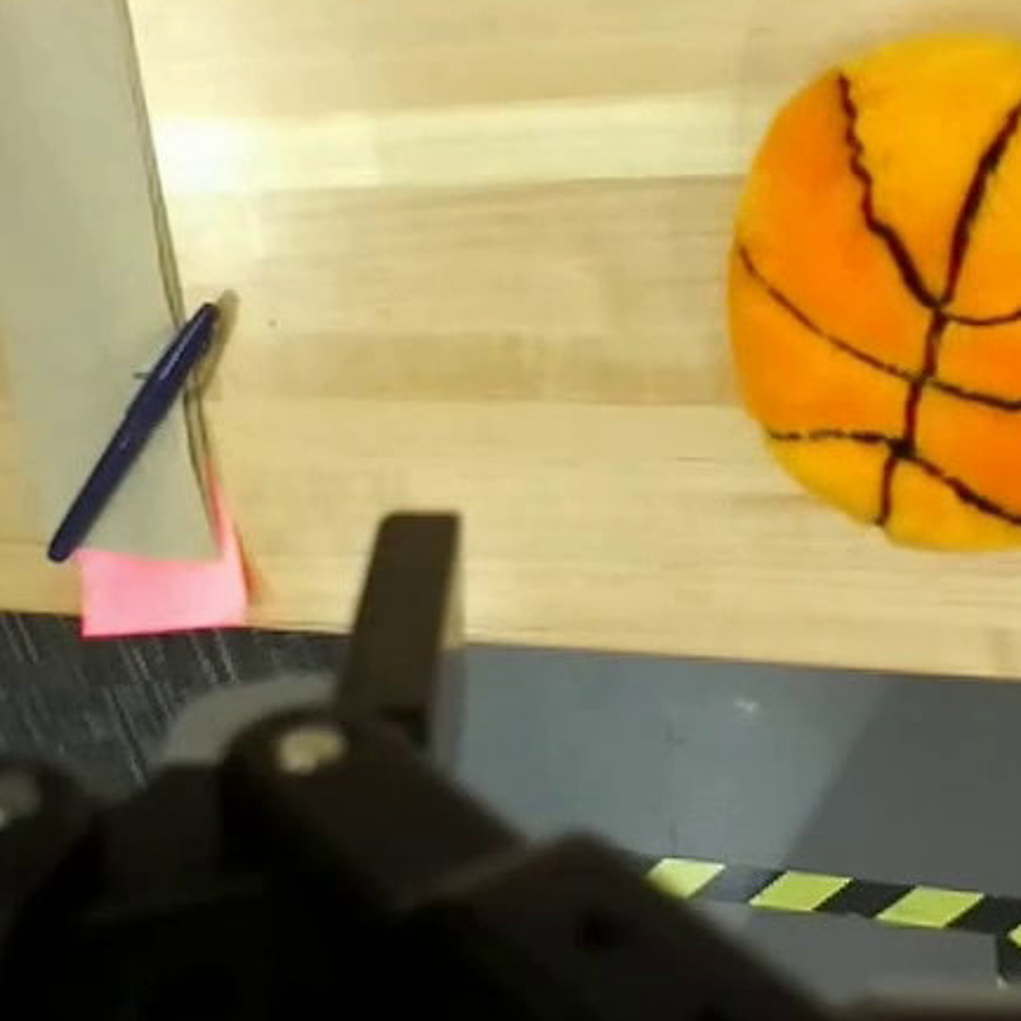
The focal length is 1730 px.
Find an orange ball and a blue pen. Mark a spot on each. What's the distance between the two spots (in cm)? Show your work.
Orange ball: at (984, 291), depth ~ 41.1 cm
Blue pen: at (178, 361), depth ~ 61.4 cm
Offset across the image ~ 24.2 cm
Depth offset = 61.4 - 41.1 = 20.3 cm
Total distance = sqrt(offset across the image**2 + depth offset**2) = sqrt(24.2**2 + 20.3**2) = 31.6 cm
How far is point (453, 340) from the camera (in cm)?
59.0
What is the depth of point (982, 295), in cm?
41.2
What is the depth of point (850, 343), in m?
0.42
